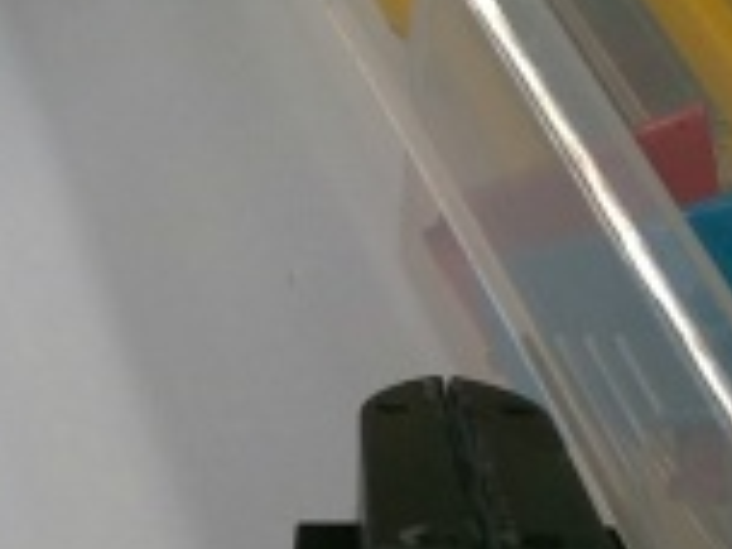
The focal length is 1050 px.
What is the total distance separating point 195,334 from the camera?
0.976ft

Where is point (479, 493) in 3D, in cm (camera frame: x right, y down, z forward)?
(1.0, 1.9, 9.0)

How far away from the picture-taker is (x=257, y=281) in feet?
1.00

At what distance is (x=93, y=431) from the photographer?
0.28 meters

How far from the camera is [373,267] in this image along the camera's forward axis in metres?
0.31

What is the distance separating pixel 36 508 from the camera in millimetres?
273

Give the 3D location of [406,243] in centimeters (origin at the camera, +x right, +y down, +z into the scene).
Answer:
(1.2, -0.8, 30.8)

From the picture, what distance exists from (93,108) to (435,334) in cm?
13.2

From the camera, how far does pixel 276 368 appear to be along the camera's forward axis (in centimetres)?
29.3

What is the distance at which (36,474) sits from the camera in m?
0.28

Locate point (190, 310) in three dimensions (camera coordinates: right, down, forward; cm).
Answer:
(-5.1, 1.1, 30.1)

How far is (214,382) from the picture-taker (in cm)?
29.0

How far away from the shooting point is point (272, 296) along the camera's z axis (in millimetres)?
304
